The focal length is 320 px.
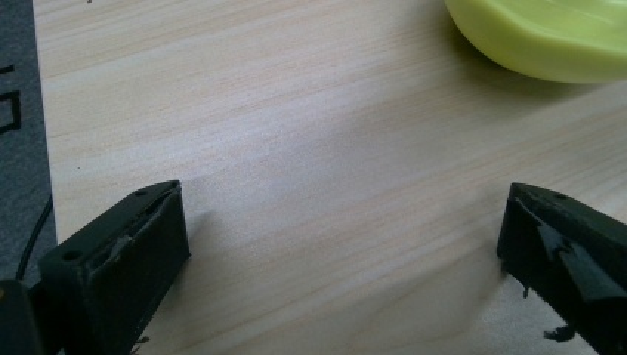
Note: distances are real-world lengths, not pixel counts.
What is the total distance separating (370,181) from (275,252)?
38 mm

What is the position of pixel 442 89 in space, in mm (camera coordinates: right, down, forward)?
(47, -32, 116)

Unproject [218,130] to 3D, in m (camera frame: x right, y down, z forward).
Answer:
(-0.033, -0.016, 0.111)

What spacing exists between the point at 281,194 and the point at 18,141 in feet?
3.343

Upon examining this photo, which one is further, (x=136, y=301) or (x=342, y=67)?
(x=342, y=67)

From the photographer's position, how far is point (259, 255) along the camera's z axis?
0.321ft

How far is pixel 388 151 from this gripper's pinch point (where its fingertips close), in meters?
0.023

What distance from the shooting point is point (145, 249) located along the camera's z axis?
0.069 m

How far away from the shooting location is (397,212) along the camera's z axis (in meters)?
0.102

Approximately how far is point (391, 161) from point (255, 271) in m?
0.056

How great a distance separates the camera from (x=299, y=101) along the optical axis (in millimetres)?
115

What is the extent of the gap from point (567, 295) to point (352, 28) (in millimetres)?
108

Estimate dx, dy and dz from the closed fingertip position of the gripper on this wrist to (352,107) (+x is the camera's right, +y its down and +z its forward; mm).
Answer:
(4, -32, 0)

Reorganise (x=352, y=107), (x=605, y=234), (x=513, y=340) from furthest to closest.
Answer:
(x=352, y=107) > (x=513, y=340) > (x=605, y=234)

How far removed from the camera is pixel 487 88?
116mm

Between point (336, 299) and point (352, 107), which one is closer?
point (336, 299)

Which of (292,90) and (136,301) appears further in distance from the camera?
(292,90)

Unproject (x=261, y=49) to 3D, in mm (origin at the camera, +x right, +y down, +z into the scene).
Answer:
(-20, -49, 122)

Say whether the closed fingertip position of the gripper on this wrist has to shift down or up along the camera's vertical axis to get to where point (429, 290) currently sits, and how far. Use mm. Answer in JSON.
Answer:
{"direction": "down", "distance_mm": 26}

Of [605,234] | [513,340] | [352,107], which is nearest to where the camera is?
[605,234]

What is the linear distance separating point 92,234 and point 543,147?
0.132m

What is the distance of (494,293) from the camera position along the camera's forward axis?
0.308 feet

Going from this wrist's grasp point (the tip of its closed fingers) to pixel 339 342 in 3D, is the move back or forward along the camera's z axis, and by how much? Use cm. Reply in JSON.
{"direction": "back", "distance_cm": 2.4}

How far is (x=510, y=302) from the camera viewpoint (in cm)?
9.3

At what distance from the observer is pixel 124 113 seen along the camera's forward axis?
4.47 inches

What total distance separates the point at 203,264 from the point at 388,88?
86mm

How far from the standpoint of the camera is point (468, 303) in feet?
0.306
